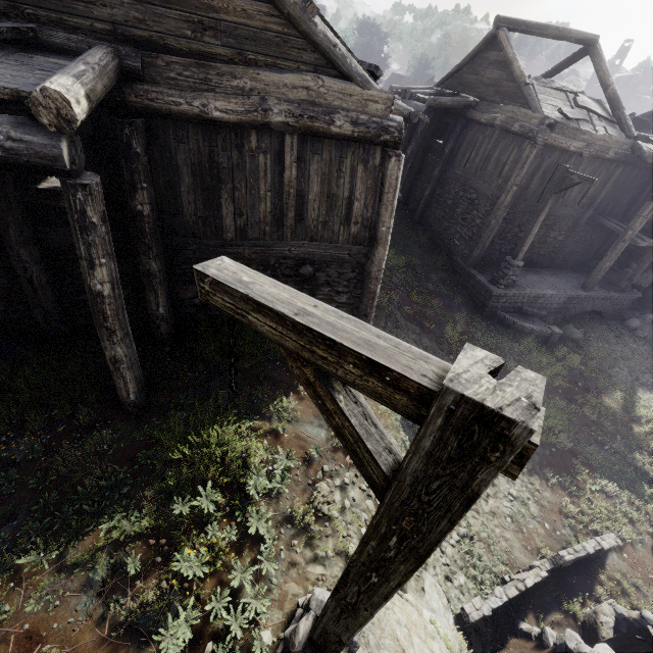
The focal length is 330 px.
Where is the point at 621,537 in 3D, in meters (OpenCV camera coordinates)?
(7.74, 5.52, 8.55)

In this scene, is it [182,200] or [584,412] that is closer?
[182,200]

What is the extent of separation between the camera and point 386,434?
1.61 m

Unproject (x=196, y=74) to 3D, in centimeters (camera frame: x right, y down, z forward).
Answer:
(-207, -400, 520)

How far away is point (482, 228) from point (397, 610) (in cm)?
1421

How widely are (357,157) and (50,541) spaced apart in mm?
7727

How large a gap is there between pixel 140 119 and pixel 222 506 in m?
6.28

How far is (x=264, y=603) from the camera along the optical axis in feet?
13.7

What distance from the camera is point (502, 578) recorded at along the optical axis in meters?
7.08

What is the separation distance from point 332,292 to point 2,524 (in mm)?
6766

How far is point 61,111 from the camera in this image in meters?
3.46

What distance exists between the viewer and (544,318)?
14.9 meters

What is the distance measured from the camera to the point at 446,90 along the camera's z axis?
56.5 ft

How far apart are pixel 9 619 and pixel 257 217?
6.64 meters

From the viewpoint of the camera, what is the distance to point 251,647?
3879mm

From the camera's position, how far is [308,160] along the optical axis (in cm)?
619

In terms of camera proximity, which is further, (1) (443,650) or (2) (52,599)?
(1) (443,650)

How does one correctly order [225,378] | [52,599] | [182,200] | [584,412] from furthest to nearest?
1. [584,412]
2. [225,378]
3. [182,200]
4. [52,599]

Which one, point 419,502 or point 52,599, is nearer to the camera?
point 419,502

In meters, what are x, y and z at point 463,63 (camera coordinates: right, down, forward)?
(6.65, -12.72, 15.81)

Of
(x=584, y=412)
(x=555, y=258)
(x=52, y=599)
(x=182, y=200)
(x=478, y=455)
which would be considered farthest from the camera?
(x=555, y=258)

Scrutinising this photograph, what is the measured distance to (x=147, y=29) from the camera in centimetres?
483

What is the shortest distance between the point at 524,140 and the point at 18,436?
1740 centimetres
